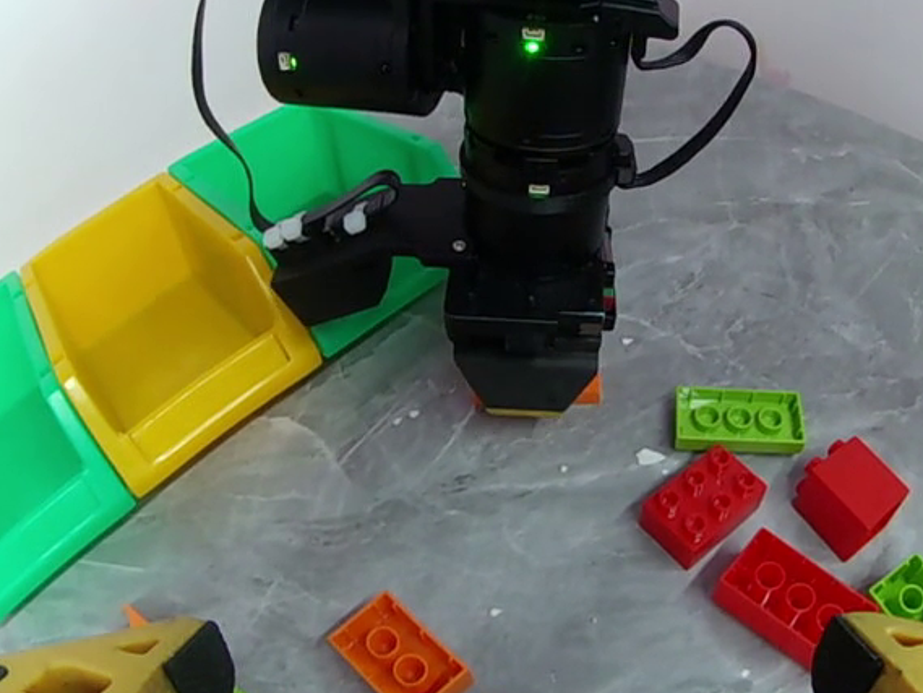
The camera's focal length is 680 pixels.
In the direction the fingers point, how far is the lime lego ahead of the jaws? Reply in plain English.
20.5cm forward.

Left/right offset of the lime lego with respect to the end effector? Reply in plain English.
Approximately 10.4cm right.

